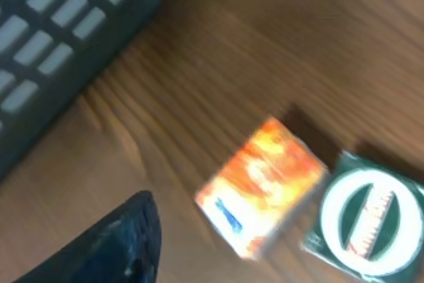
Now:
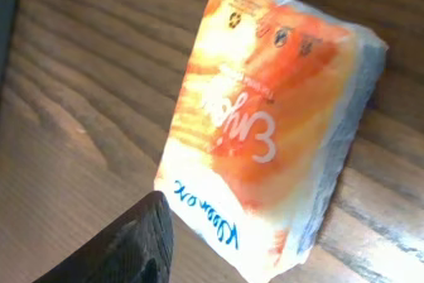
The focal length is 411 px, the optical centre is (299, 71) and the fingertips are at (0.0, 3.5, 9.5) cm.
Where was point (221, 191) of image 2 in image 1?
[243, 209]
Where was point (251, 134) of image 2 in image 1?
[268, 189]
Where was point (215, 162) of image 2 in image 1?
[245, 195]
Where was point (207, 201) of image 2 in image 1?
[231, 212]
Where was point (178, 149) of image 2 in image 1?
[224, 183]
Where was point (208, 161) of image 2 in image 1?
[241, 193]
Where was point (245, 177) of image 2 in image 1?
[259, 207]
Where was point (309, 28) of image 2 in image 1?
[307, 158]
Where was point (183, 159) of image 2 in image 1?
[226, 188]
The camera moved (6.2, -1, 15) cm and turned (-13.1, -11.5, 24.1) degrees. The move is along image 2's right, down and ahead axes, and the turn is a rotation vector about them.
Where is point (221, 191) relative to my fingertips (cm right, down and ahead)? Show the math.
Same point in image 1: (243, 209)
Lens distortion: small
Corrected for the turn = (243, 209) rotated by (13.1, 11.5, -24.1) degrees = (364, 106)
Parallax in x = 364 - 221 = 143 px
Pixels from centre = 364 - 299 = 65 px
Depth = (focal length * move right - pixels from centre * move ahead) / parallax = (411 * 6.2 - 65 * 15) / 143 = (2548.2 - 975) / 143 = 1573.2 / 143 = 11.0 cm
Right of the camera = (x - centre x) * depth / focal length = (221 - 299) * 11.0 / 411 = -2.1 cm
Down from the camera = (y - centre y) * depth / focal length = (191 - 71) * 11.0 / 411 = 3.2 cm
From the fingertips = (right, down, depth) - fingertips = (-2.1, 3.2, 11.0) - (0.0, 3.5, 9.5) = (-2.1, -0.3, 1.5) cm
Between the fingers? maybe
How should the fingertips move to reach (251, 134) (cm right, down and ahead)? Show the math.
Same point in image 1: (268, 189)
Lens distortion: small
Corrected for the turn = (268, 189) rotated by (13.1, 11.5, -24.1) degrees = (379, 81)
Parallax in x = 379 - 251 = 128 px
Pixels from centre = 379 - 299 = 80 px
Depth = (focal length * move right - pixels from centre * move ahead) / parallax = (411 * 6.2 - 80 * 15) / 128 = (2548.2 - 1200) / 128 = 1348.2 / 128 = 10.5 cm
Right of the camera = (x - centre x) * depth / focal length = (251 - 299) * 10.5 / 411 = -1.2 cm
Down from the camera = (y - centre y) * depth / focal length = (134 - 71) * 10.5 / 411 = 1.6 cm
From the fingertips = (right, down, depth) - fingertips = (-1.2, 1.6, 10.5) - (0.0, 3.5, 9.5) = (-1.2, -1.9, 1.0) cm
Between the fingers? no
